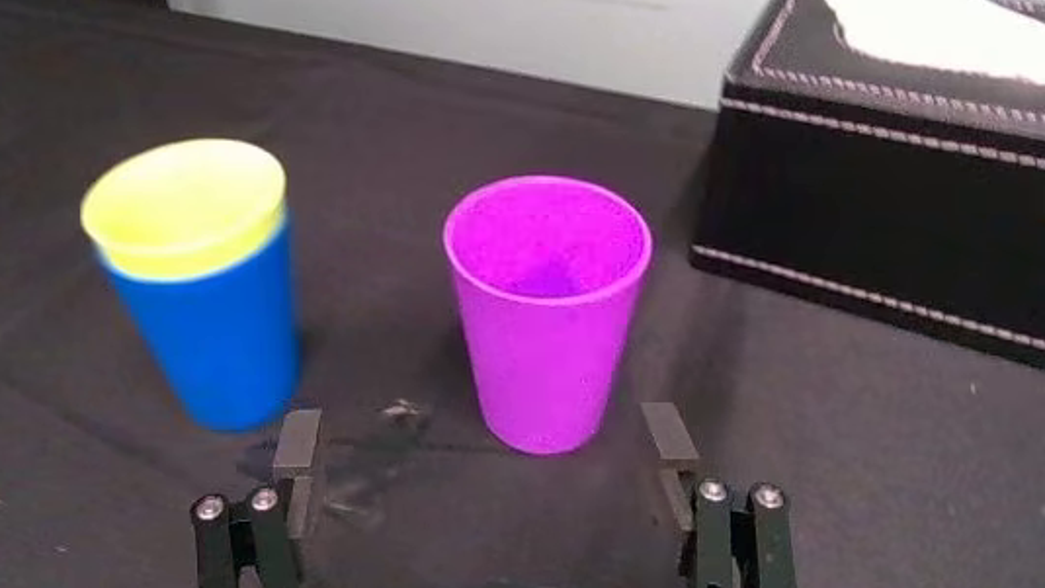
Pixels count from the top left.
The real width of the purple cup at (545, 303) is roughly 2 inches.
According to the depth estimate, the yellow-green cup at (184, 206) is 11 inches from the camera.
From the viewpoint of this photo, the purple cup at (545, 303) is 9 inches away.
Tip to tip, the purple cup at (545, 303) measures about 4 inches.
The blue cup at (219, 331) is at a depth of 10 inches.
